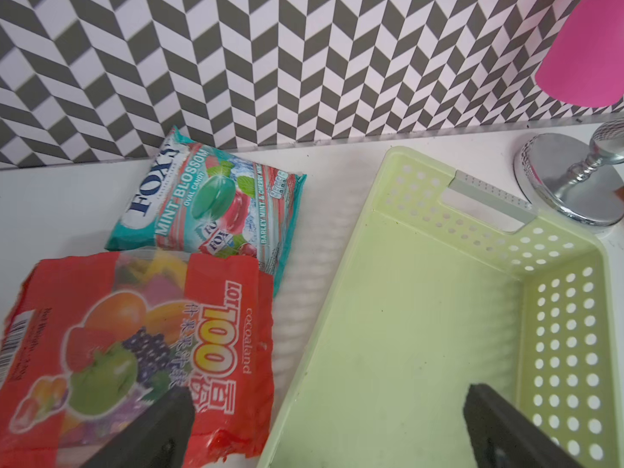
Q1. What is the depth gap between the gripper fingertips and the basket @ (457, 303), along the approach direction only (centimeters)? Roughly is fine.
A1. Looking down the gripper's axis, the fingertips are behind the basket @ (457, 303) by 17 centimeters.

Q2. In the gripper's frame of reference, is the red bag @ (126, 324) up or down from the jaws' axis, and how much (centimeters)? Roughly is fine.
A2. The gripper's vertical error to the red bag @ (126, 324), expressed in its own frame, is 6 centimeters down.

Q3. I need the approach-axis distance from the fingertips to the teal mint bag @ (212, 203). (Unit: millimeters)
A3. Moving straight along its axis, the tool tip reaches the level of the teal mint bag @ (212, 203) after 207 millimeters.

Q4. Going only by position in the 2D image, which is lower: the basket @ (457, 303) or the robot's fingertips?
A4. In the 2D image, the robot's fingertips appear lower than the basket @ (457, 303).

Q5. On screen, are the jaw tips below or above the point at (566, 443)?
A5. In the image, the jaw tips are above the point at (566, 443).

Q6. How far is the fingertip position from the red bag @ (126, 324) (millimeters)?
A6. Right now, the red bag @ (126, 324) is 167 millimeters from the gripper tips.

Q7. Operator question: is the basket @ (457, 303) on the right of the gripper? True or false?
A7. true

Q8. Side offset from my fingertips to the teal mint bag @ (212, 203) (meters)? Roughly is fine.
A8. The side-to-side move that centers the gripper on the teal mint bag @ (212, 203) is 0.10 meters left.

